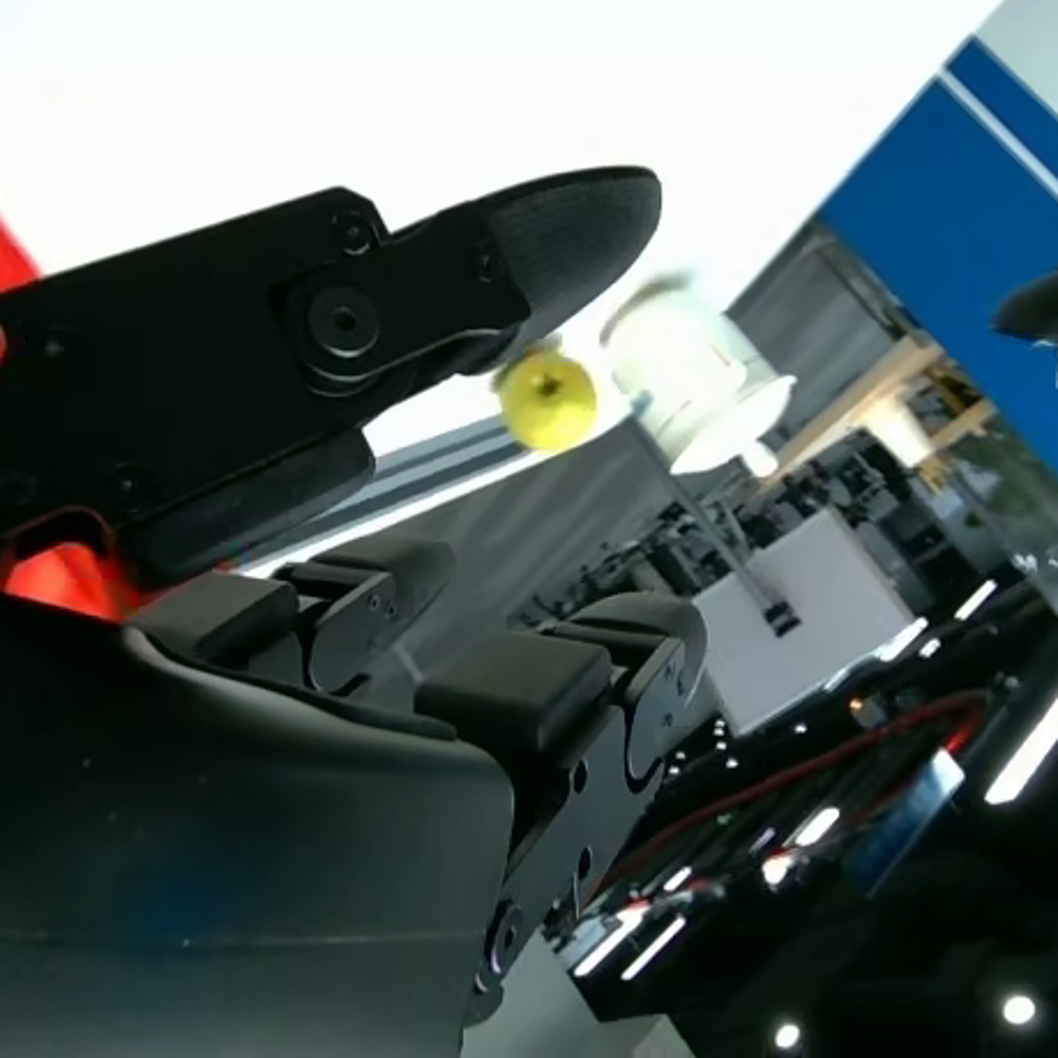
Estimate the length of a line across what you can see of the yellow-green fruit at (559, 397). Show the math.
Physical span ≈ 5.1 cm
Endpoints: (504, 409), (594, 390)
Span in pixels = √((594 − 504)² + (409 − 390)²) = 92 px
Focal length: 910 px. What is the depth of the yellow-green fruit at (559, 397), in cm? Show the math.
Distance from the camera = focal length × physical span / span in pixels = 910 × 5.1 / 92 = 50.4 cm
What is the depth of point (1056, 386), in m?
1.04
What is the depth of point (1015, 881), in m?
3.29
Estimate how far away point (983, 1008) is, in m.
2.84
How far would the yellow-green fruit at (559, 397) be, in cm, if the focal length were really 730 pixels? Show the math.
Distance from the camera = focal length × physical span / span in pixels = 730 × 5.1 / 92 = 40.5 cm
